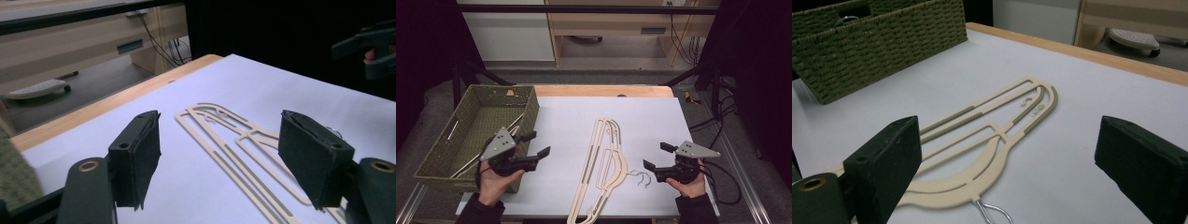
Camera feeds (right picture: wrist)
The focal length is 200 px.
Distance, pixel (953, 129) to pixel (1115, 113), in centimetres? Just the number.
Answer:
24.3
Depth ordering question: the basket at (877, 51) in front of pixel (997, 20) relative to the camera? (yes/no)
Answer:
Yes
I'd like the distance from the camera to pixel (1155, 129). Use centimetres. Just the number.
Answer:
27.2
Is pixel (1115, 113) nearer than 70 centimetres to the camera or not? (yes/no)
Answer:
Yes
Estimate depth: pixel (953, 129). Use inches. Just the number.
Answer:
12.2
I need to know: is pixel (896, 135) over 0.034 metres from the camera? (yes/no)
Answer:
Yes
